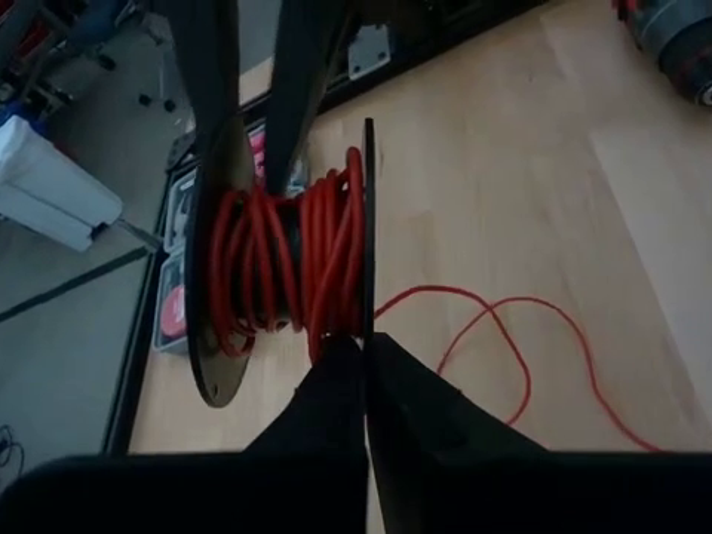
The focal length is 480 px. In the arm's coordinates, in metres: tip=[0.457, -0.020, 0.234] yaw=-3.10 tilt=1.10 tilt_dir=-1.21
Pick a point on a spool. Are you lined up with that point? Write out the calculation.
Spool: at (284, 267)
Where the gripper would land if it went straight down: (566, 521)
Error right in the picture: about -0.012 m
Error up in the picture: about 0.019 m
Picture right, in the arm's axes = (cos(yaw), sin(yaw)) = (cos(-3.10), sin(-3.10)) = (-0.999, -0.042)
Picture up, in the arm's axes = (-sin(yaw), cos(yaw)) = (0.042, -0.999)
Move = error right * picture right + error up * picture up = -0.012 * (-0.999, -0.042) + 0.019 * (0.042, -0.999) = (0.013, -0.018) m
New position = tip + move = (0.457, -0.020) + (0.013, -0.018) = (0.470, -0.038) m
Length of the move = sqrt(0.013^2 + (-0.018)^2) = 0.022 m
Lined up (within 0.02 m)? 0.022 >= 0.02, so no
